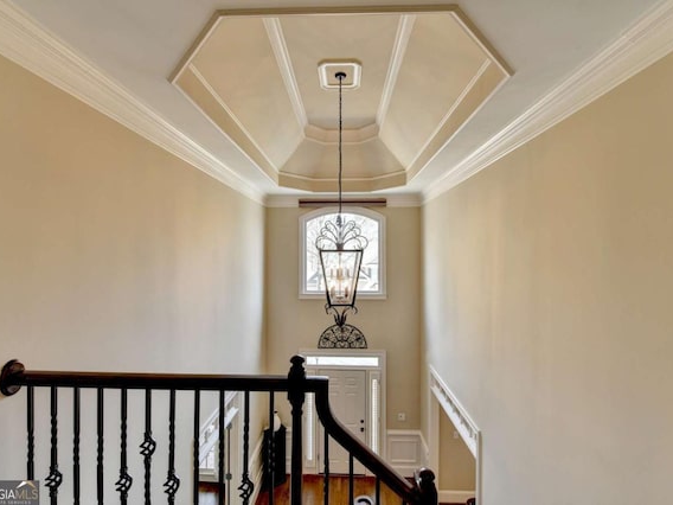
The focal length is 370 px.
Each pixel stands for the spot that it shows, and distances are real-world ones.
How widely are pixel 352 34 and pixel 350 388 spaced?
207 inches

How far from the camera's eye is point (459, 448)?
5.50m

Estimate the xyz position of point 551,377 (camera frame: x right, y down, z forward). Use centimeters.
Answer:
(136, 79, 233)

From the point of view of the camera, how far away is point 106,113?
7.38ft

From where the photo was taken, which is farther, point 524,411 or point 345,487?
point 345,487

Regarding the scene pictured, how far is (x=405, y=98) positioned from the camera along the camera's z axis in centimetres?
368

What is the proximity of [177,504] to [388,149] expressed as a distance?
4.56 metres

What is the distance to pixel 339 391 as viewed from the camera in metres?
6.36

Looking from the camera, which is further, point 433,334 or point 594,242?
point 433,334

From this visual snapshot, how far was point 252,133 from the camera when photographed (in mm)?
3896

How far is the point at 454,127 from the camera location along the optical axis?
302 centimetres

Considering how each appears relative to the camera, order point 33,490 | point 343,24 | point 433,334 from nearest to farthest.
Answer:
point 33,490 < point 343,24 < point 433,334

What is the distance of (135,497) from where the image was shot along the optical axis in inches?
104

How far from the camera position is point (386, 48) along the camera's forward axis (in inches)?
122

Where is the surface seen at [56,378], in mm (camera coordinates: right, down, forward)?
(-1144, 516, 1559)

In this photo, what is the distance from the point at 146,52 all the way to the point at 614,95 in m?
2.30

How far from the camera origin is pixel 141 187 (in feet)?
8.72

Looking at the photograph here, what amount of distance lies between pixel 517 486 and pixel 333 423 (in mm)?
2133

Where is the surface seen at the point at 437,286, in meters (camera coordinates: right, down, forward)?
(1.41, 0.47, 5.17)

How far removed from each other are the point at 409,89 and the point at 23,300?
3241 millimetres

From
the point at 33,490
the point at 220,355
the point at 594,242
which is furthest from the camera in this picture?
the point at 220,355

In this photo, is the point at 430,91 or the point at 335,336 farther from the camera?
the point at 335,336

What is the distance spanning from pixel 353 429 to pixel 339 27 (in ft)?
19.3
